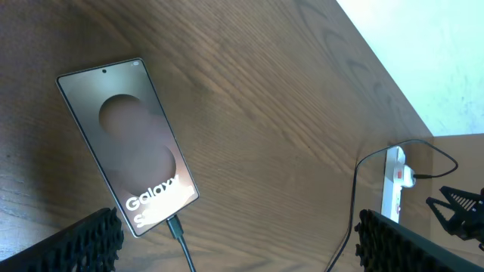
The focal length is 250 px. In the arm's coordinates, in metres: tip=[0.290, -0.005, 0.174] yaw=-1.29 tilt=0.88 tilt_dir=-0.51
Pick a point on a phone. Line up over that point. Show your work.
Phone: at (108, 91)
Where the gripper would land: (117, 187)
Gap right in the image ≈ -0.015 m
Gap up in the image ≈ 0.088 m
Image right, in the arm's axes = (cos(yaw), sin(yaw)) = (cos(-1.29), sin(-1.29)) = (0.277, -0.961)
Image up, in the arm's axes = (-sin(yaw), cos(yaw)) = (0.961, 0.277)
Move = gap right × image right + gap up × image up = -0.015 × (0.277, -0.961) + 0.088 × (0.961, 0.277) = (0.080, 0.039) m
Goal = tip + move = (0.290, -0.005) + (0.080, 0.039) = (0.370, 0.034) m
Distance to move = √(0.080² + 0.039²) = 0.089 m
Already lined up (within 0.02 m)? 0.089 ≥ 0.02, so no
